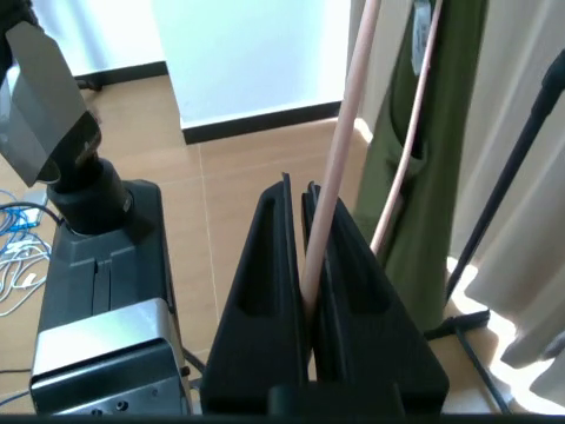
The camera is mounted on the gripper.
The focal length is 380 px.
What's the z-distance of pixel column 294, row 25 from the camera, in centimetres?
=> 162.0 cm or so.
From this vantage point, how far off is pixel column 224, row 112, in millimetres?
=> About 1848 mm.
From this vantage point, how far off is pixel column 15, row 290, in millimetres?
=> Looks like 1303 mm.
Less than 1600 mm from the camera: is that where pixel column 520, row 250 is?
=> Yes
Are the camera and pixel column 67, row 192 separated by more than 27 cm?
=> Yes
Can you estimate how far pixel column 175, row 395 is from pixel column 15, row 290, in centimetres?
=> approx 126.3 cm
